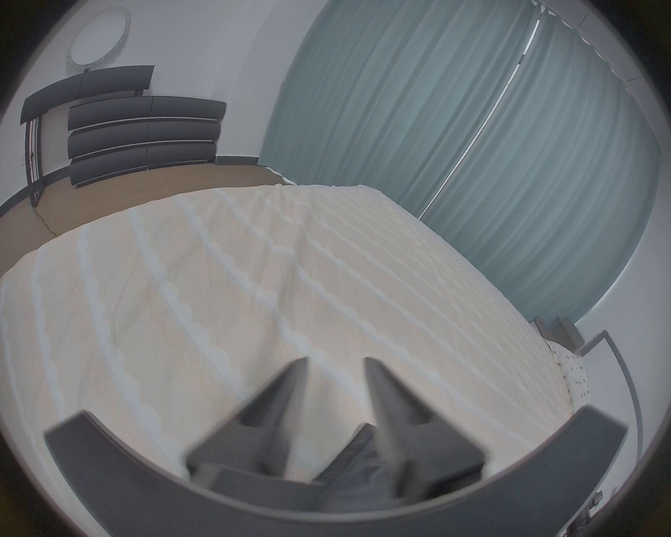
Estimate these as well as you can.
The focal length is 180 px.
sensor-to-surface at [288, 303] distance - 0.19 m
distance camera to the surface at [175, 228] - 0.19 m
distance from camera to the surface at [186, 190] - 0.93 m
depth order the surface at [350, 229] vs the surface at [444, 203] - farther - the surface at [444, 203]
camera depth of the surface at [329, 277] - 0.26 m
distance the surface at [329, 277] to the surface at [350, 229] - 0.19 m
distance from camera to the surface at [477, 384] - 0.22 m
